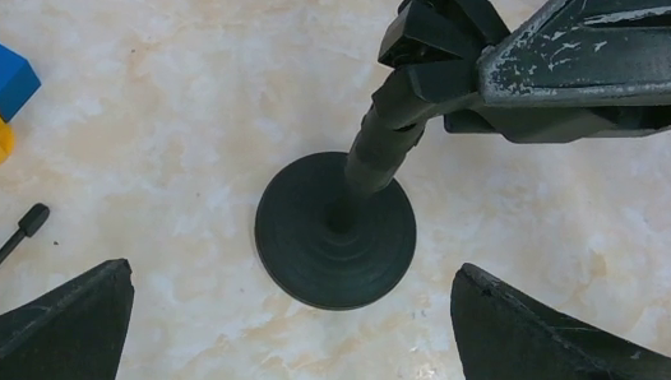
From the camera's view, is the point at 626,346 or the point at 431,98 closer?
the point at 626,346

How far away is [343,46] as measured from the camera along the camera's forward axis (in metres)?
0.44

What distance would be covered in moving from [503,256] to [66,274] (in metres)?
0.30

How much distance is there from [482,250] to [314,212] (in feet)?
0.41

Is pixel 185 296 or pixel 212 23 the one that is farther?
pixel 212 23

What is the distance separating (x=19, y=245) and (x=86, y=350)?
0.901 feet

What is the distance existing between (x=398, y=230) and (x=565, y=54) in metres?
0.22

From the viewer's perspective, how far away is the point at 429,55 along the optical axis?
0.17m

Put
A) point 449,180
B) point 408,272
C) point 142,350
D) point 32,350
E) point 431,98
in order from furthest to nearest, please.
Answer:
point 449,180 → point 408,272 → point 142,350 → point 431,98 → point 32,350

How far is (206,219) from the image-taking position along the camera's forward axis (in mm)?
370

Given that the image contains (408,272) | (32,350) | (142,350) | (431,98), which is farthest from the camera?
(408,272)

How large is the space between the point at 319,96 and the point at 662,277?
11.19 inches

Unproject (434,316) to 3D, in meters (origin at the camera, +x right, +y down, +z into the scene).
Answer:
(0.065, 0.086, 0.376)

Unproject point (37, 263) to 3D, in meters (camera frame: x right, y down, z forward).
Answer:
(-0.193, 0.047, 0.338)

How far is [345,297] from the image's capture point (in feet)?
1.17

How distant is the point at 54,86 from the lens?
0.38 meters

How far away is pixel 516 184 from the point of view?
0.42m

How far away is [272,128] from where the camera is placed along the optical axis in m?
0.40

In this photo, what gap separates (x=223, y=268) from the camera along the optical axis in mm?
360

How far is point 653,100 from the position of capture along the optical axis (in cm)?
16.8

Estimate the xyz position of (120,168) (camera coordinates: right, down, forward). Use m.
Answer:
(-0.150, -0.015, 0.371)

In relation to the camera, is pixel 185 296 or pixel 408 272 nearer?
pixel 185 296

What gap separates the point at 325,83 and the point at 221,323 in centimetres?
19.6
